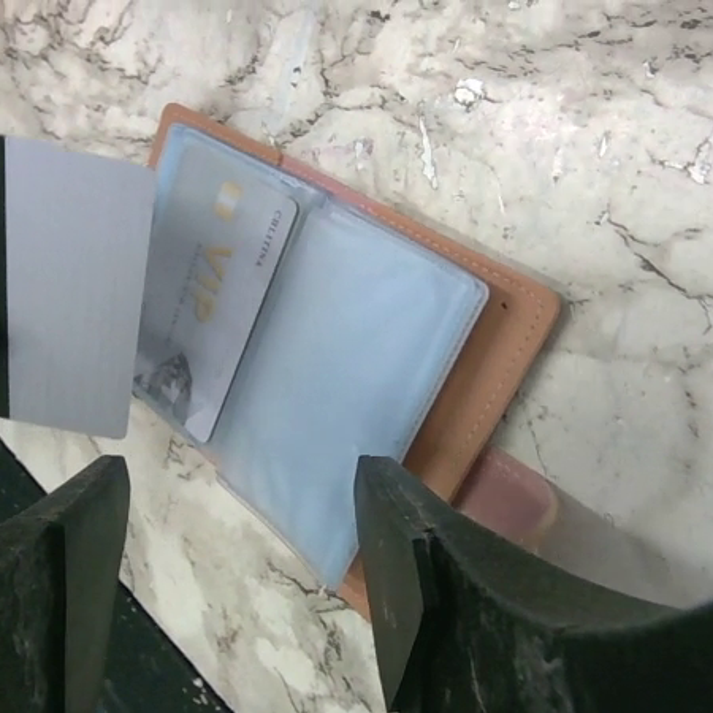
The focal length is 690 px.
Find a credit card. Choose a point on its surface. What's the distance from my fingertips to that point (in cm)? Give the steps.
Where the fingertips would meet: pixel (242, 469), depth: about 14.9 cm
Credit card: pixel (225, 221), depth: about 21.7 cm
Forward = object depth - fingertip depth = 21.7 - 14.9 = 6.8 cm
Right of the fingertips: about -0.9 cm
Down from the fingertips: about -7.0 cm
Straight-line distance = sqrt(forward^2 + right^2 + down^2) = sqrt(6.8^2 + (-0.9)^2 + (-7.0)^2) = 9.8 cm
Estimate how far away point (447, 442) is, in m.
0.18
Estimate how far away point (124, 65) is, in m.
0.27
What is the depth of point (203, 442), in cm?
23.1
